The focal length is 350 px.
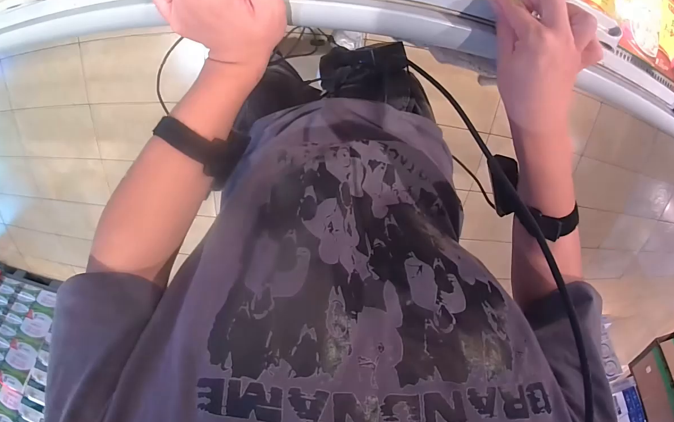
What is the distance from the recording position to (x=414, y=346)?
21.4 centimetres

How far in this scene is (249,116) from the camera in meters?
0.516

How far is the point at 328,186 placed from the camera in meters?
0.310

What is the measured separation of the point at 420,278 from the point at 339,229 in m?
0.076

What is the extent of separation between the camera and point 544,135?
263 millimetres

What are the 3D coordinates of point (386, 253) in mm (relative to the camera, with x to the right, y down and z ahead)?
(41, 35, 288)

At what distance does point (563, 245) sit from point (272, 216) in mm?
281

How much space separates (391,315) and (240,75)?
23.8 cm

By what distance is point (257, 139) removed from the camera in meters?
0.474

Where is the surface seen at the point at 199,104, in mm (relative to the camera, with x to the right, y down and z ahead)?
(-120, -95, 283)

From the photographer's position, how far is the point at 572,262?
297 mm

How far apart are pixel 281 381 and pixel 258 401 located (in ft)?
0.057

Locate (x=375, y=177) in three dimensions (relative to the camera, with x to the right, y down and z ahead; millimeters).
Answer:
(41, -36, 372)

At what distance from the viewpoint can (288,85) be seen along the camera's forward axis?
57.2cm

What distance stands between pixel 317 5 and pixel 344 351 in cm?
27.9

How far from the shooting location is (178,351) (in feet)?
0.629

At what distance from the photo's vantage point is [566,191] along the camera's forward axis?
0.923 ft

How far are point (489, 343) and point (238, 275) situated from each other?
187 mm
